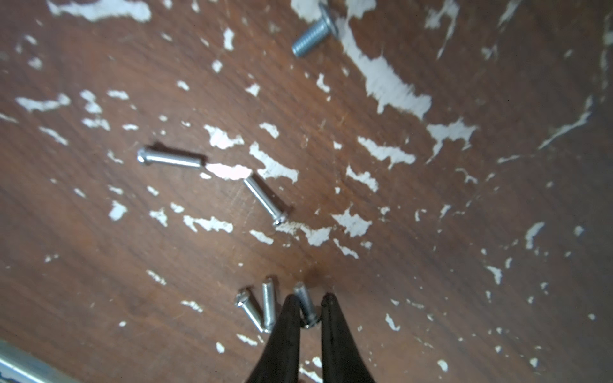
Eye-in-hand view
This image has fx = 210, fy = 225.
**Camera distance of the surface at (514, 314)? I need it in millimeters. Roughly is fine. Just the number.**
105

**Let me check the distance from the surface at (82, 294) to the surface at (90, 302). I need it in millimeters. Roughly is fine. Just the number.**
5

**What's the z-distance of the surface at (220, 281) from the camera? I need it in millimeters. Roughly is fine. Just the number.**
102

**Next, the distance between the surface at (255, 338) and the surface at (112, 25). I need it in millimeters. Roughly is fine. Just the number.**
138

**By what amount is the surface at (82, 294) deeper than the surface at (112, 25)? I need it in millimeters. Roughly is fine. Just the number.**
32

